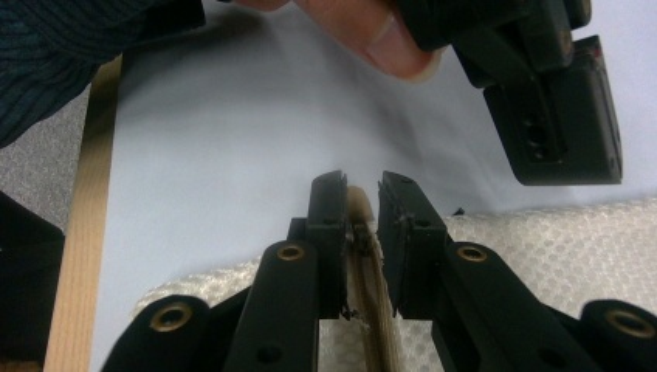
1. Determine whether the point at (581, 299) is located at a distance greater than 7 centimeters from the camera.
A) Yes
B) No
A
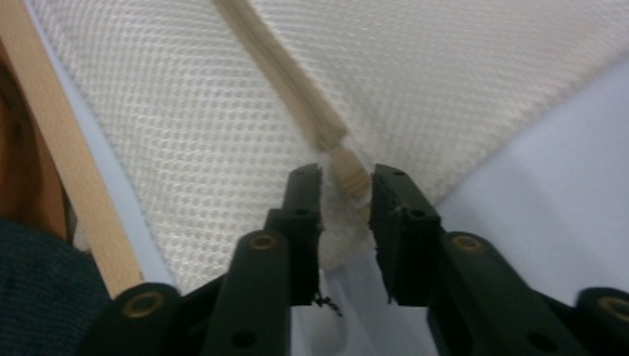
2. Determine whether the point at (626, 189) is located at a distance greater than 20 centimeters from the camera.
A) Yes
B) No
B
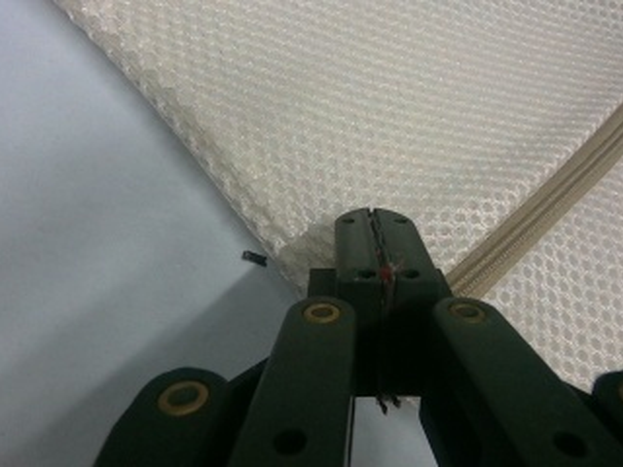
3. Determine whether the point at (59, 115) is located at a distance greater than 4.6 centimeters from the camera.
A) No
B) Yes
B
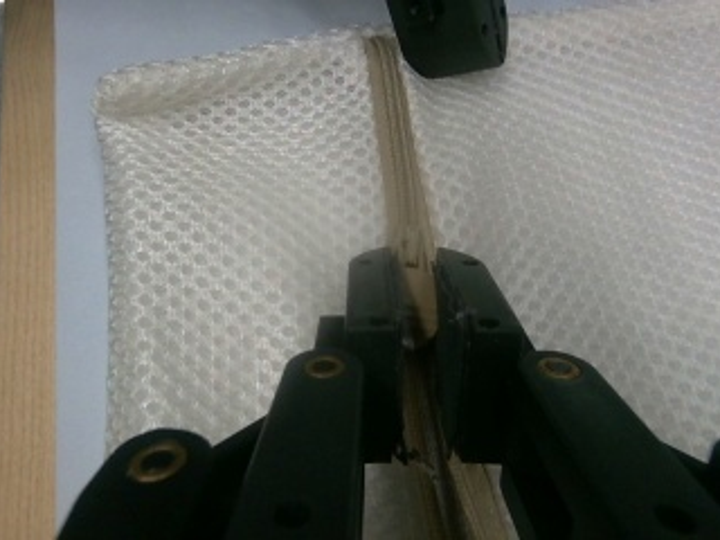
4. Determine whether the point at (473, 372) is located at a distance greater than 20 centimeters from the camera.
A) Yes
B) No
B
